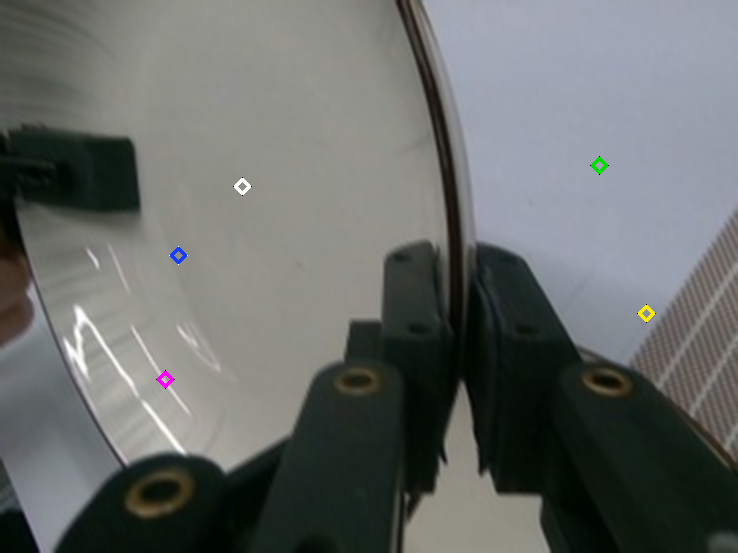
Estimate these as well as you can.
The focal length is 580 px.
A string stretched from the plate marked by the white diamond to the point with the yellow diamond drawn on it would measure 0.15 meters.
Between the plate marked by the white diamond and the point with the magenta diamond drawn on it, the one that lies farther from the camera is the point with the magenta diamond drawn on it.
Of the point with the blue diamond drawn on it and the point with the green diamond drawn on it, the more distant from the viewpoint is the point with the green diamond drawn on it.
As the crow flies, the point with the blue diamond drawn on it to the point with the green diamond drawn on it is 0.20 meters.
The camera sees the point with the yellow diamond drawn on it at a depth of 0.20 meters.
